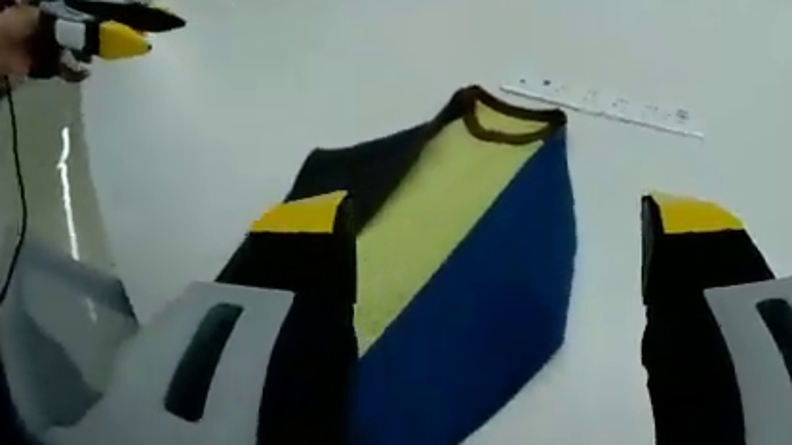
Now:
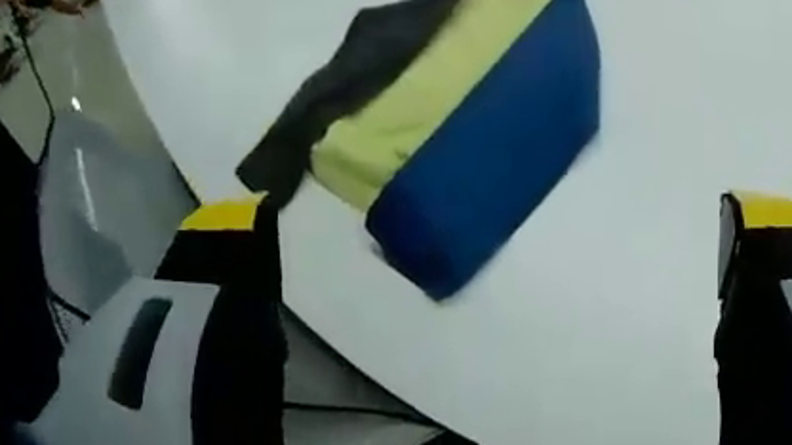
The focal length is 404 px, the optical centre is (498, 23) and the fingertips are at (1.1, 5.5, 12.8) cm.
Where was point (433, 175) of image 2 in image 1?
[383, 376]
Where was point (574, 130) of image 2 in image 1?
[538, 342]
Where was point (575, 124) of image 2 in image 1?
[540, 336]
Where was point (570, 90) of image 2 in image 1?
[538, 289]
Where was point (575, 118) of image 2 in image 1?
[541, 328]
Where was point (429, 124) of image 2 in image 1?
[384, 313]
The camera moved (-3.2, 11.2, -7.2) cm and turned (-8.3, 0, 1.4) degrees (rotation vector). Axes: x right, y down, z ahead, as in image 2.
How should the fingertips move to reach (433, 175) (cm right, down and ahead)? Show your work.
In image 1: (383, 376)
Lens distortion: too large to triangulate
Estimated depth ≈ 28.3 cm
Right of the camera ≈ -4.9 cm
Down from the camera ≈ 11.4 cm
From the fingertips = (right, down, depth) - fingertips = (-4.9, 11.4, 28.3) - (1.1, 5.5, 12.8) = (-6.0, 5.9, 15.5) cm
Between the fingers? no
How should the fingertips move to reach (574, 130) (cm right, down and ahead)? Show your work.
In image 1: (538, 342)
Lens distortion: too large to triangulate
Estimated depth ≈ 33.9 cm
Right of the camera ≈ 6.6 cm
Down from the camera ≈ 9.3 cm
From the fingertips = (right, down, depth) - fingertips = (6.6, 9.3, 33.9) - (1.1, 5.5, 12.8) = (5.5, 3.8, 21.1) cm
Between the fingers? no
